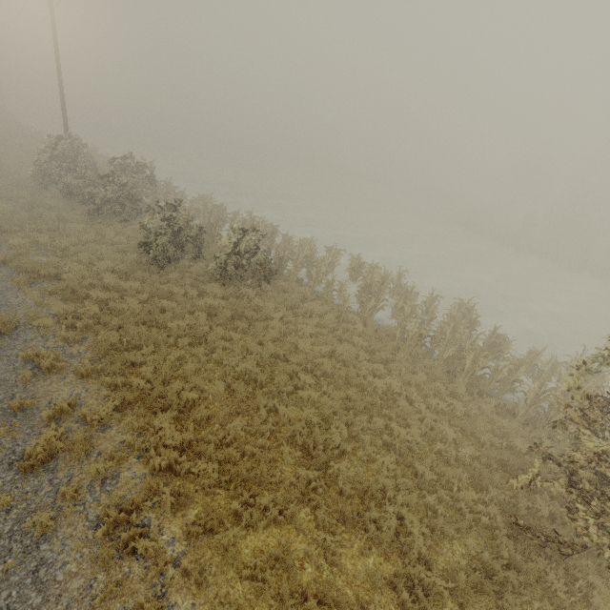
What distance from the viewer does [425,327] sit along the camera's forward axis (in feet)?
37.4

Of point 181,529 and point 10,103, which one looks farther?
point 10,103

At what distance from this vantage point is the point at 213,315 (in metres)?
11.9

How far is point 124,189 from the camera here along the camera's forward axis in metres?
17.5

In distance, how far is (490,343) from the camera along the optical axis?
1247 centimetres

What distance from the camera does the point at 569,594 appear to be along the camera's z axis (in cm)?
591

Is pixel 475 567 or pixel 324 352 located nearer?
pixel 475 567

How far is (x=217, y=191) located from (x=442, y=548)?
111 ft

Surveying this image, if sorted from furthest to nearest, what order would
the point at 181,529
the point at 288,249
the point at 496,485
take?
1. the point at 288,249
2. the point at 496,485
3. the point at 181,529

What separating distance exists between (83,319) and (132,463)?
18.2ft

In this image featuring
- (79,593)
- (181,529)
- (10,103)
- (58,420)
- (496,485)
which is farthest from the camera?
(10,103)

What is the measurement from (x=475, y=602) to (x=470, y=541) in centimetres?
96

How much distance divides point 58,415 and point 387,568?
7696 millimetres

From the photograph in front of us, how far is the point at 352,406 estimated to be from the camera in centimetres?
870

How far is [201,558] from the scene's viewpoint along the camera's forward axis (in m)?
5.34

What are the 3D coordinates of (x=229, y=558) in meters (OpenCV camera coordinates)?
(-1.32, 4.40, 5.31)

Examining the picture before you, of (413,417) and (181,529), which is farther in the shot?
(413,417)

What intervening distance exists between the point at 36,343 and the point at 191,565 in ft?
24.8

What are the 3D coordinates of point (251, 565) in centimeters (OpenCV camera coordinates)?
(-93, 449, 526)
